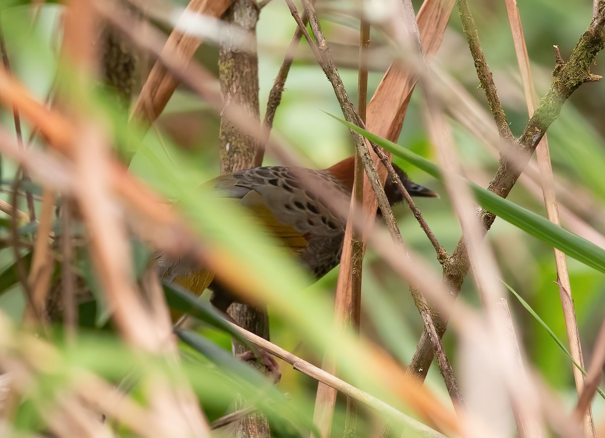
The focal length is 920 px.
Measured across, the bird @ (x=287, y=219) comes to 7.9 cm.
